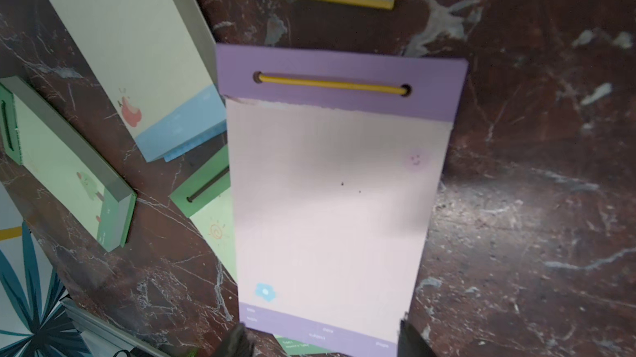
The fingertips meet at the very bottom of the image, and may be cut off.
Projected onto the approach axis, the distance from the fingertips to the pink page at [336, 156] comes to 1.7 inches.
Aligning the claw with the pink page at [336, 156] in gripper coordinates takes 0.2 inches to the right and 1.8 inches up.
